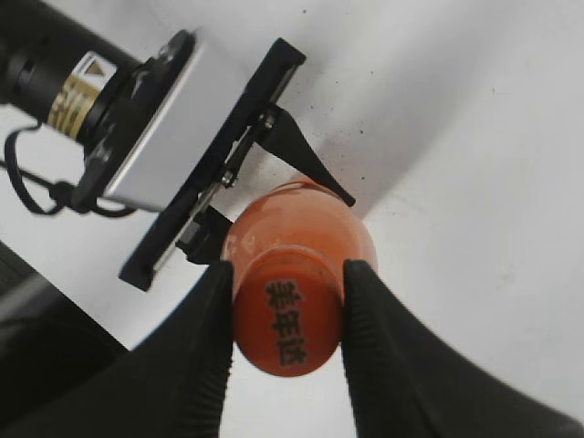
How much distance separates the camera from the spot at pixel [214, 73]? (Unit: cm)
I'd estimate 16.6cm.
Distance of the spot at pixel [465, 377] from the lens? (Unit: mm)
Somewhere near 69mm.
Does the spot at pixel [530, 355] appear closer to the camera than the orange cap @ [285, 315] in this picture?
No.
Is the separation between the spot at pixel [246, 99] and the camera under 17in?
Yes.
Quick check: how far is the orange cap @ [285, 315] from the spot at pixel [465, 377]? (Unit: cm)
Straight line: 5.0cm.
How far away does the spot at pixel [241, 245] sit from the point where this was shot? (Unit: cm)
Estimated at 15.8cm.
